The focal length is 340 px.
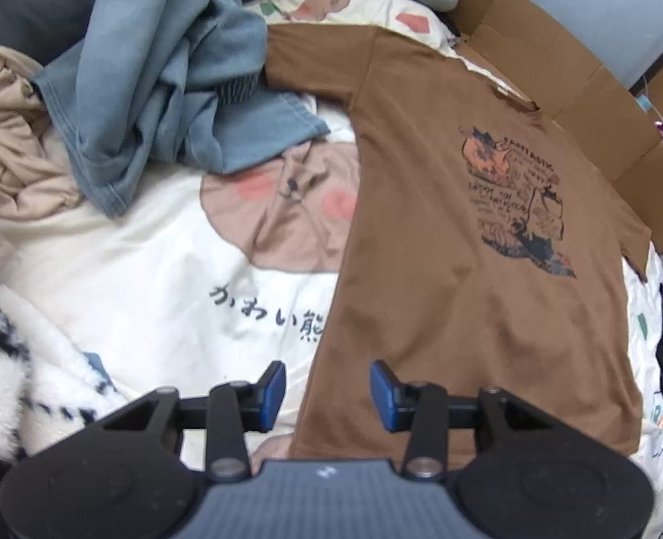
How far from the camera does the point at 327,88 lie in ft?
1.219

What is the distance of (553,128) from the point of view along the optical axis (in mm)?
555

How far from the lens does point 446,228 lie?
340mm

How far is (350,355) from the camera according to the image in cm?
26.6

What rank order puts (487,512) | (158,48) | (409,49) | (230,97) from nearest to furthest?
(487,512) → (158,48) → (230,97) → (409,49)

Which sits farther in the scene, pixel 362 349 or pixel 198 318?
pixel 362 349

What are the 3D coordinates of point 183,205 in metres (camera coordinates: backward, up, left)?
(-0.272, 0.058, 0.131)

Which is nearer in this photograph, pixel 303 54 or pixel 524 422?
pixel 524 422

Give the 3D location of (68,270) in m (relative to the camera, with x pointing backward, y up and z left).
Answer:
(-0.220, 0.002, 0.225)

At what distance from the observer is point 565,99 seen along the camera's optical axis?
0.581 m

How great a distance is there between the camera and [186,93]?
0.286 metres

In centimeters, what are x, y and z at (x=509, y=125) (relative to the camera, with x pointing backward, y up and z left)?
(-49.3, 25.9, -31.7)

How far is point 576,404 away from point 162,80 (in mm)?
574

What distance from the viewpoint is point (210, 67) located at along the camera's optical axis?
29.0 cm

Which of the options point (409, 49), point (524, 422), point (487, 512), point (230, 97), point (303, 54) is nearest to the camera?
point (487, 512)

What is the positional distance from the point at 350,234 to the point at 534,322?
0.226m

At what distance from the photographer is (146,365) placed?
8.24 inches

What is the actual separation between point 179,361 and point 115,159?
0.174 meters

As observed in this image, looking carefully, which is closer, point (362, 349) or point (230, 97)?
point (362, 349)

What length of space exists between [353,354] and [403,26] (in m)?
0.571

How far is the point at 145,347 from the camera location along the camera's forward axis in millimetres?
215

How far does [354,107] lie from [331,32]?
17.7cm

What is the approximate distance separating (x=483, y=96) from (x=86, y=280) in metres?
0.642
